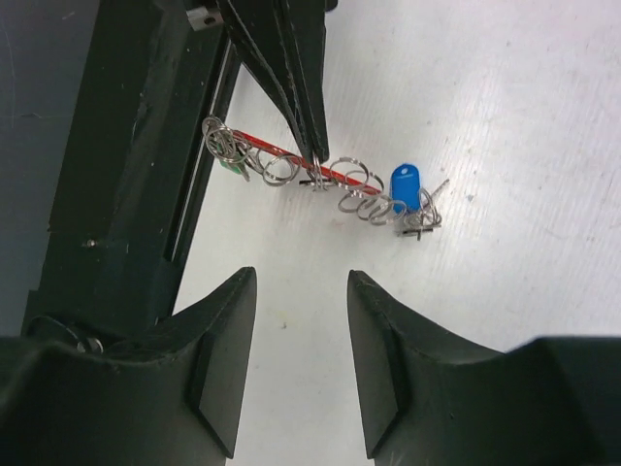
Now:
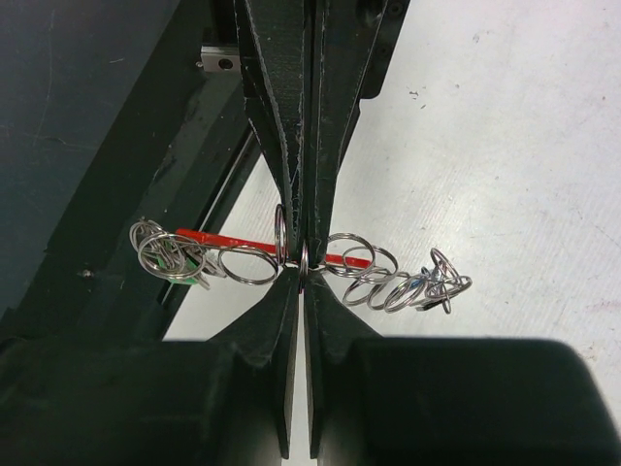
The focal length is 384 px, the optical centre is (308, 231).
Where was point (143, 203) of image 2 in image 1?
[128, 161]
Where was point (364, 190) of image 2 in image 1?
[355, 94]
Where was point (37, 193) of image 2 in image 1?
[28, 174]
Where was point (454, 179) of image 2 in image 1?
[457, 57]
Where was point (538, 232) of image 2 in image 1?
[568, 97]
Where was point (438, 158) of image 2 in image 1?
[433, 37]
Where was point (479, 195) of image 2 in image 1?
[490, 69]
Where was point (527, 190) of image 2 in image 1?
[548, 50]
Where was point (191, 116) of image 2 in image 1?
[156, 57]
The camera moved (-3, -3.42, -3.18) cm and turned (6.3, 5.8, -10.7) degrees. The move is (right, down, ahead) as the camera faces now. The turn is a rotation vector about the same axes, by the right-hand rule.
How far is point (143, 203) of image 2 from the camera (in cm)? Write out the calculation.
Same point in image 1: (128, 161)
Lens distortion: small
Corrected for the turn = (128, 161) rotated by (-6.3, -5.8, 10.7) degrees = (95, 164)
Shift in x = 95 - 143 = -48 px
Pixels from centre = 95 - 308 = -213 px
Depth = (focal length * move right - pixels from centre * move ahead) / shift = (384 * (-3) - (-213) * (-3.18)) / (-48) = (-1152 - 677.34) / (-48) = -1829.34 / (-48) = 38.1 cm
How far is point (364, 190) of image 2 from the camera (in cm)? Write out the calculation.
Same point in image 1: (355, 94)
Lens distortion: small
Corrected for the turn = (355, 94) rotated by (-6.3, -5.8, 10.7) degrees = (335, 148)
Shift in y = 148 - 190 = -42 px
Pixels from centre = 148 - 231 = -83 px
Depth = (focal length * move down - pixels from centre * move ahead) / shift = (384 * (-3.42) - (-83) * (-3.18)) / (-42) = (-1313.28 - 263.94) / (-42) = -1577.22 / (-42) = 37.6 cm
